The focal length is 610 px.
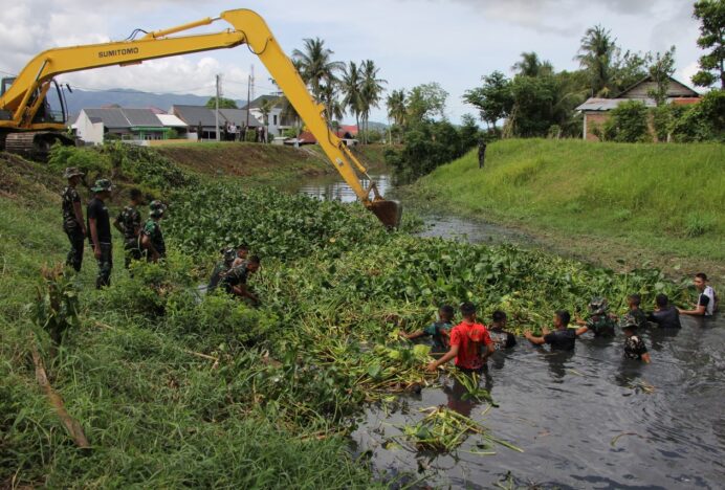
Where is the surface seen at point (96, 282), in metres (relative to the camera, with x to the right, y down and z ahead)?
(-3.77, 0.53, 8.70)

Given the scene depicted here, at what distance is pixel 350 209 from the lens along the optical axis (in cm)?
2038

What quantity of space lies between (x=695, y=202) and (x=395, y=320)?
12312 millimetres

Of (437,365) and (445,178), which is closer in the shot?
(437,365)

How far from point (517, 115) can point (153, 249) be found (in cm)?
3615

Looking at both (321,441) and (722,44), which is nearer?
(321,441)

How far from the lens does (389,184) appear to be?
42500mm

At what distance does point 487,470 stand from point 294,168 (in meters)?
47.1

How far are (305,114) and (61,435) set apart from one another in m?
11.3

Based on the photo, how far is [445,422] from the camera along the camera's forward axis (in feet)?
20.3

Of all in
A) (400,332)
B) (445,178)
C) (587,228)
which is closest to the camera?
(400,332)

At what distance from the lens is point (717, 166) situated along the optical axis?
61.2 ft

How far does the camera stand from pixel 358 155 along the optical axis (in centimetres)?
6656

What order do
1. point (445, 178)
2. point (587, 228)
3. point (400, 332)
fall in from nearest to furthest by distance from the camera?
point (400, 332) → point (587, 228) → point (445, 178)

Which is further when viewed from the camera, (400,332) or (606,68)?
(606,68)

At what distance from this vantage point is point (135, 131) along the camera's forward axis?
227ft

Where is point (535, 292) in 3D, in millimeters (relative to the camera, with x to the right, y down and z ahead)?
(2952, 812, 10422)

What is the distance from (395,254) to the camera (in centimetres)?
1221

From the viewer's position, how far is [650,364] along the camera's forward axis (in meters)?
8.23

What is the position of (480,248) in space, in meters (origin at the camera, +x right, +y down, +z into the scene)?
(2.36, 0.07, 12.24)

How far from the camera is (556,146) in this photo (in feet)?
97.6

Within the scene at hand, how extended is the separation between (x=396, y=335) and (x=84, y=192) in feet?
44.4

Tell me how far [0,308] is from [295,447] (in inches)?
145
